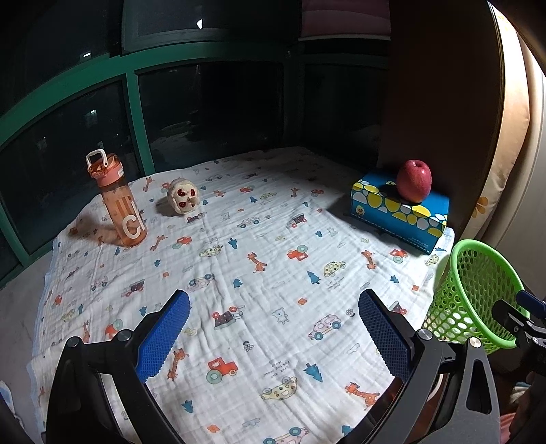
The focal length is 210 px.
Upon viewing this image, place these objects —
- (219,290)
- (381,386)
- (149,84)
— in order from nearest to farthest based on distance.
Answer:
(381,386) → (219,290) → (149,84)

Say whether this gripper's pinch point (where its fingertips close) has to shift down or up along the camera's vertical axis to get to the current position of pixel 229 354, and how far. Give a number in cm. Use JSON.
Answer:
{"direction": "down", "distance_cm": 13.0}

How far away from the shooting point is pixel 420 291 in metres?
0.29

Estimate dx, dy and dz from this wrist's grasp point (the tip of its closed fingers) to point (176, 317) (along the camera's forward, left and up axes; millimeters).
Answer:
(-37, 49, -9)

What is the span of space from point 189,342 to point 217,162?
2.014 ft

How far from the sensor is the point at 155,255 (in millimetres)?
395

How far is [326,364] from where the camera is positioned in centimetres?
22.8

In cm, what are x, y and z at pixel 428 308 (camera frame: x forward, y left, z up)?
(26.4, -26.0, -12.7)

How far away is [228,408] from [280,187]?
0.54 m

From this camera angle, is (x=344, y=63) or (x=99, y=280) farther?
(x=344, y=63)

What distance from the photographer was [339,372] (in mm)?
216

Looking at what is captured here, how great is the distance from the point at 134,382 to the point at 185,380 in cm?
23.7

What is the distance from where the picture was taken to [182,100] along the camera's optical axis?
52.9cm

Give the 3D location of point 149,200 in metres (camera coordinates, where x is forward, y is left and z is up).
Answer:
(0.571, 0.384, 0.099)

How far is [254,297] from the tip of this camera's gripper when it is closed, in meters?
0.20

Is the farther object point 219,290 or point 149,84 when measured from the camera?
point 149,84

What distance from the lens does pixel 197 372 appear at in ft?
0.73

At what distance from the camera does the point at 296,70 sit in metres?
0.68

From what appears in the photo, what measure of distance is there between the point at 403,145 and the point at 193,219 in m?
0.57

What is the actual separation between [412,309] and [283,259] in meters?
0.25

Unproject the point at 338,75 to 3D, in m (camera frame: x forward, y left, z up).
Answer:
(0.593, -0.244, 0.579)

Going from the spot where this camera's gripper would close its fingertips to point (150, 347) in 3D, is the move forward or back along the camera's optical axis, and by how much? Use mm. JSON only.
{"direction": "back", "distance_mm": 66}

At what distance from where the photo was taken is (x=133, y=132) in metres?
0.47

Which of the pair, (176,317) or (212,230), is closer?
(176,317)

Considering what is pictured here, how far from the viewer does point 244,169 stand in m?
0.70

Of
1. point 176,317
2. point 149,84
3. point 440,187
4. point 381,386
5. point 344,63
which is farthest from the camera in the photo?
point 344,63
